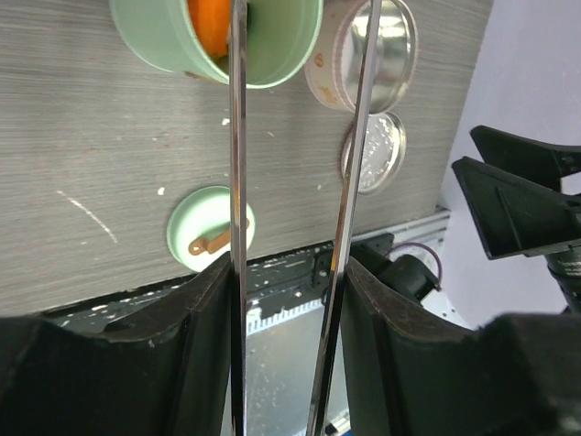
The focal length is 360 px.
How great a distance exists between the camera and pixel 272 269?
54.6cm

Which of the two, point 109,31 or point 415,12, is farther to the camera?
point 415,12

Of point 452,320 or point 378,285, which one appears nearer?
point 378,285

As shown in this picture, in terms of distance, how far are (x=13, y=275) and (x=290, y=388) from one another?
1.722ft

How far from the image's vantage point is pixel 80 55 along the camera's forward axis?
1.001 feet

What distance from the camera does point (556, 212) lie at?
0.814ft

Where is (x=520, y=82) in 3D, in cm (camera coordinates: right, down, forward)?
(42.5, -25.0, 65.8)

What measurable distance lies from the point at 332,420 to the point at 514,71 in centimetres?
85.0

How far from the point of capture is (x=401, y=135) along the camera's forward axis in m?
0.595

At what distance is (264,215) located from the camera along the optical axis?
1.628 ft

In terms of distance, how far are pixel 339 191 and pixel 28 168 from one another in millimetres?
401

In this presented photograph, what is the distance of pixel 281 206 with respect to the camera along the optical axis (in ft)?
1.669

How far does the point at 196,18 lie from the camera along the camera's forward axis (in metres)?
0.284

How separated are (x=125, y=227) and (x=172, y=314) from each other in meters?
0.338

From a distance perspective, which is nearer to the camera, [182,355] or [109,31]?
[182,355]

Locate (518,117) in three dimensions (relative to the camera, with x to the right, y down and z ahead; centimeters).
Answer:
(43.0, -18.9, 67.0)

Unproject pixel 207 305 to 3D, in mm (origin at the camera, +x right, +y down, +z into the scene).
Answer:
(-21, 22, 90)

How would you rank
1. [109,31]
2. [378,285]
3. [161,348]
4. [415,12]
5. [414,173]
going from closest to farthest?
[161,348] → [378,285] → [109,31] → [415,12] → [414,173]

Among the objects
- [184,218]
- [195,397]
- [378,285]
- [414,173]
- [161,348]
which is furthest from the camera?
[414,173]

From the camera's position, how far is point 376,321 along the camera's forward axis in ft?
0.262

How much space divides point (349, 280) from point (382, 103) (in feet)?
1.385

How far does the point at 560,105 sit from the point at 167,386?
773 millimetres

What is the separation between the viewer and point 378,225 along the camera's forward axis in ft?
2.214
